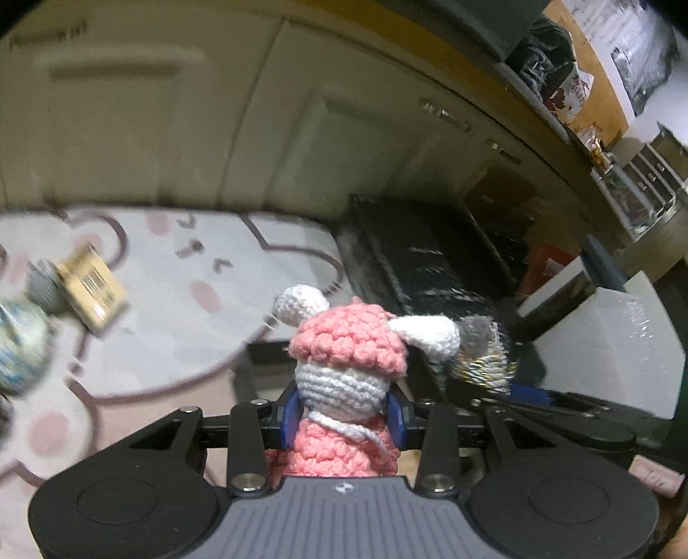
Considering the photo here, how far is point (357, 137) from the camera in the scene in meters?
0.398

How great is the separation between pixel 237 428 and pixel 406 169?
0.492 meters

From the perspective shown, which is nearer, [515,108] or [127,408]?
[127,408]

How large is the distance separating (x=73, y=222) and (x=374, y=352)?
419mm

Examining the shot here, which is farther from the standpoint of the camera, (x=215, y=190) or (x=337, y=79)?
(x=215, y=190)

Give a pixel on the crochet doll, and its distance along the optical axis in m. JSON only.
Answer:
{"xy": [348, 366], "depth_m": 0.127}

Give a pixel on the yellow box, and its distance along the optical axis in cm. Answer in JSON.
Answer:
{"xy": [92, 289], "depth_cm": 24.2}

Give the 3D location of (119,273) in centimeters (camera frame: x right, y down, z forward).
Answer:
(-25.7, -4.8, 30.4)

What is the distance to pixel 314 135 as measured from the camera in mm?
376

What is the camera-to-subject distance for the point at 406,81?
33.0cm

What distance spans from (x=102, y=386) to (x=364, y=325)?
0.851ft

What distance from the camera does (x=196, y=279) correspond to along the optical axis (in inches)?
13.80

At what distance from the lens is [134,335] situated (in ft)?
0.907

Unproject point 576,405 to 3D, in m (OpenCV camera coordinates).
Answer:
(0.171, 0.066, 0.182)

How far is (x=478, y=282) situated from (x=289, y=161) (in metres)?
0.332

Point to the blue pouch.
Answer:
[19,352]

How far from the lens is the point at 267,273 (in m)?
0.405

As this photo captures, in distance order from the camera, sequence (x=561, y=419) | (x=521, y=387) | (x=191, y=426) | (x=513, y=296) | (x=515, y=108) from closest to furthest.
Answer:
(x=191, y=426)
(x=561, y=419)
(x=521, y=387)
(x=515, y=108)
(x=513, y=296)

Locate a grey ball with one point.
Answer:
[43, 290]

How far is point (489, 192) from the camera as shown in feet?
1.858

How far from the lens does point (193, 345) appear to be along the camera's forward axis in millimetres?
305
